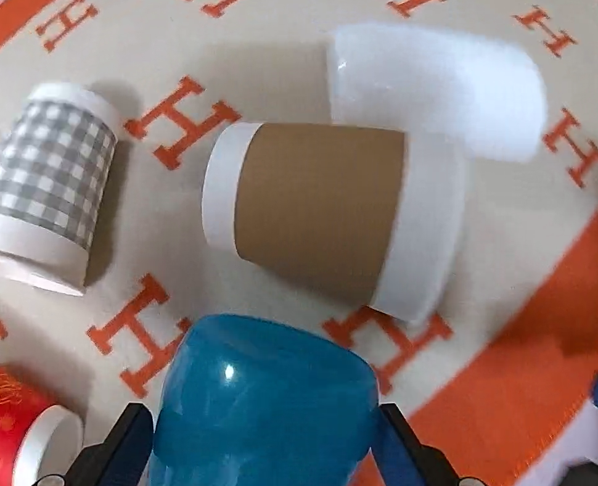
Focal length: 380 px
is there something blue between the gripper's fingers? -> yes, there's a shiny blue cup between them.
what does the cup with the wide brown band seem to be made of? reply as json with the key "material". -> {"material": "paper"}
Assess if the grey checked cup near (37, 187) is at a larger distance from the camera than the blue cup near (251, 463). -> yes
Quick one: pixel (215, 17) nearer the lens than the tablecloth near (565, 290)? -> no
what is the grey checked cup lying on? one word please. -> cloth
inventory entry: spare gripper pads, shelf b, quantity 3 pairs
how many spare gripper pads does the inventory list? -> 3 pairs
